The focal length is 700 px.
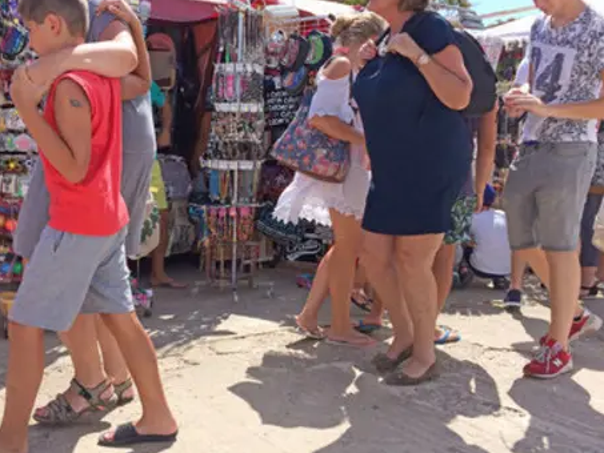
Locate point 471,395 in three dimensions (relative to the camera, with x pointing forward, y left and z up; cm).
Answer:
(335, -79, -79)

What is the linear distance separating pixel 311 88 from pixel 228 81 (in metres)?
0.72

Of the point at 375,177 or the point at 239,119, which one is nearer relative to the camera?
the point at 375,177

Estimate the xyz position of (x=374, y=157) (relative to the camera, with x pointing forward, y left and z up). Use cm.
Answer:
(332, -34, 32)

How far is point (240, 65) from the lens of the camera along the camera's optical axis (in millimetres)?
5333

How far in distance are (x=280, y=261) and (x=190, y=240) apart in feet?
3.17

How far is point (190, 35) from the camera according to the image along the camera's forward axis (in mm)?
6766

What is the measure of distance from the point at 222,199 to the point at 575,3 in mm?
2998

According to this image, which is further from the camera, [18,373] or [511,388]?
[511,388]

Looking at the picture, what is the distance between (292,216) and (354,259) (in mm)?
520

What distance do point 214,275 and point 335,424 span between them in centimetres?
294

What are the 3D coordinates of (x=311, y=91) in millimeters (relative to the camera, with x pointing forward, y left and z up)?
(5043, -66, 973)

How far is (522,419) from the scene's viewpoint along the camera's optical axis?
10.1 feet

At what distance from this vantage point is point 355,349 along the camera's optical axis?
13.1 feet

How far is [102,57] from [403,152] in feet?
4.81

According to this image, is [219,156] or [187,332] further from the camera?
[219,156]

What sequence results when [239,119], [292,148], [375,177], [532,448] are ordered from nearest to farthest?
[532,448] → [375,177] → [292,148] → [239,119]

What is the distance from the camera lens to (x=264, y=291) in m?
5.71

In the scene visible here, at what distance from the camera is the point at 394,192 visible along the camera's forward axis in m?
3.26

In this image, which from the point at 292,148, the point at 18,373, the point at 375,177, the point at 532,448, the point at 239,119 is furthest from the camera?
the point at 239,119

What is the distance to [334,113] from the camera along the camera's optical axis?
3810 mm

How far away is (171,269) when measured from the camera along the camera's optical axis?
668 cm

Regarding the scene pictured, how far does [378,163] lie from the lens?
10.9 ft
